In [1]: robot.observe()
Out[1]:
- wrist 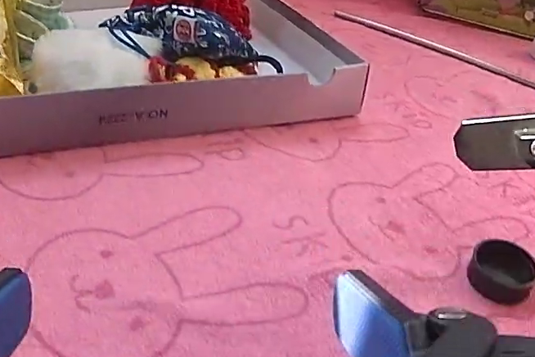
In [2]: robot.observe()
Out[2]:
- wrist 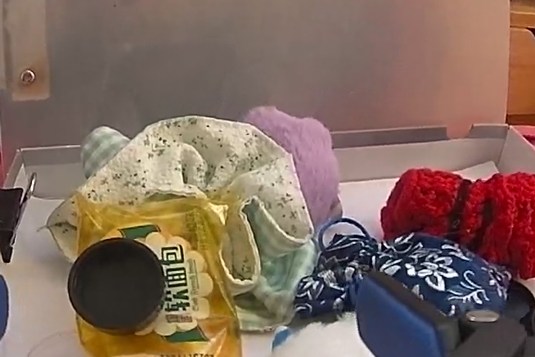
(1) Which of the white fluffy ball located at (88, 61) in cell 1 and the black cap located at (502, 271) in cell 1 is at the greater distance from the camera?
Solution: Seen from the camera, of the white fluffy ball located at (88, 61) in cell 1 and the black cap located at (502, 271) in cell 1 the further one is the white fluffy ball.
